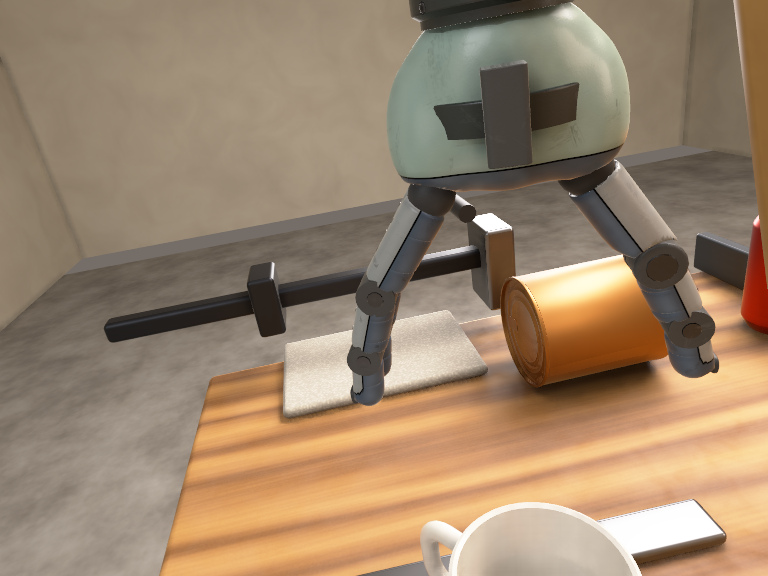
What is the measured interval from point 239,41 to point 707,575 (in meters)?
4.482

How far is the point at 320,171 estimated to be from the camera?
14.868 ft

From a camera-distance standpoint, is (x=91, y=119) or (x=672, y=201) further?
(x=91, y=119)

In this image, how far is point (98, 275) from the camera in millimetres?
3959

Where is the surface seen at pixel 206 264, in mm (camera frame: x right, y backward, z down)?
(-1300, -3813, -172)

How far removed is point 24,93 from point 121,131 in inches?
27.60

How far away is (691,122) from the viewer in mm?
4833

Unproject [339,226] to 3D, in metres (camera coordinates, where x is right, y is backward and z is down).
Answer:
(-0.359, -4.204, -0.496)

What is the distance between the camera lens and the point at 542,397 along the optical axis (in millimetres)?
507

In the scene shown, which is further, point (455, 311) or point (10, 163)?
point (10, 163)

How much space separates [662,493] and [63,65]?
4.765 m

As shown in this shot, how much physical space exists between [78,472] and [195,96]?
319.6 cm

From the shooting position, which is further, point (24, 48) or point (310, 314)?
point (24, 48)

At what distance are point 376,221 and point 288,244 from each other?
0.729 meters

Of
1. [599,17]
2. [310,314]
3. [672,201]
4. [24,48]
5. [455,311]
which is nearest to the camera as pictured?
[455,311]

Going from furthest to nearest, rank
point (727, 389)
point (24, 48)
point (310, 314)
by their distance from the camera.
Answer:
1. point (24, 48)
2. point (310, 314)
3. point (727, 389)

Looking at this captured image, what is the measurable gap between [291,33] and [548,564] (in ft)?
14.579

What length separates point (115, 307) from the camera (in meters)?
3.287

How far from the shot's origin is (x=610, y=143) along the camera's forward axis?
0.603 ft

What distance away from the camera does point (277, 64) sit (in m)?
4.161

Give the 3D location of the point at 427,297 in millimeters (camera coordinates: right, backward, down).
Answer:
(229, -2743, 50)

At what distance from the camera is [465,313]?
8.254 feet

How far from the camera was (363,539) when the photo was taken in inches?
15.22
